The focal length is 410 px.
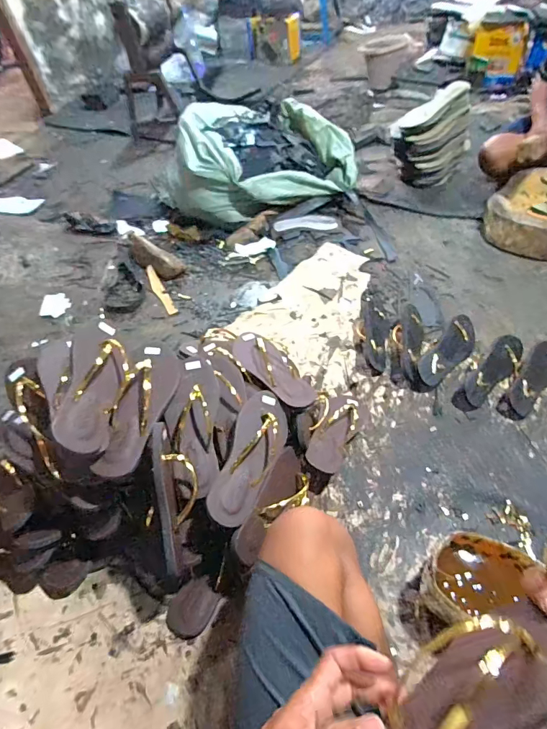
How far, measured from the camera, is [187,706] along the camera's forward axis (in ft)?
1.93

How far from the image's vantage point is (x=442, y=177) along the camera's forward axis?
61.95 inches

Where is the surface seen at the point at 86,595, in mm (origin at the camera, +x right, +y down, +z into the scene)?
(-323, 403, 714)

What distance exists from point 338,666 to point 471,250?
124.5 cm

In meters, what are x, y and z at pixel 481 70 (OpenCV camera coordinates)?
(1.100, -1.542, 2.129)

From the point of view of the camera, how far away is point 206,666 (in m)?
0.62

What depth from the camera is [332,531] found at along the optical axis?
51.2cm

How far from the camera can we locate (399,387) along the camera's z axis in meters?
0.93

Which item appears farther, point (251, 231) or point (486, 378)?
point (251, 231)

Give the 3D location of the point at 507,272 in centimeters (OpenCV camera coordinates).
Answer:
(67.7, -26.5, 113.9)

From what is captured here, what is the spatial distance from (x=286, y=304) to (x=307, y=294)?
71 mm

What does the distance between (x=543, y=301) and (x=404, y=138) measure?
800 mm

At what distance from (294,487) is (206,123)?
52.62 inches

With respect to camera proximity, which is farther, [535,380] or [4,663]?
[535,380]

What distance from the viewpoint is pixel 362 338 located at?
40.43 inches

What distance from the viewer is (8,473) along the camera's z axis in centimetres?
70.1

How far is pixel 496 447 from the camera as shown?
801 mm

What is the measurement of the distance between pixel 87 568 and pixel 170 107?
221.3cm

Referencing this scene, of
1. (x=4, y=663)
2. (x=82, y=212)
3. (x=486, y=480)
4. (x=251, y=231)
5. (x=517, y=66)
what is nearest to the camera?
(x=4, y=663)

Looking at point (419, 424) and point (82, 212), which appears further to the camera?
point (82, 212)

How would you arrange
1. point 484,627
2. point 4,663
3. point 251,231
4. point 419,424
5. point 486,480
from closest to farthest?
point 484,627 < point 4,663 < point 486,480 < point 419,424 < point 251,231

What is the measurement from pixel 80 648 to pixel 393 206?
1.49 metres

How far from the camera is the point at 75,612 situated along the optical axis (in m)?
0.70
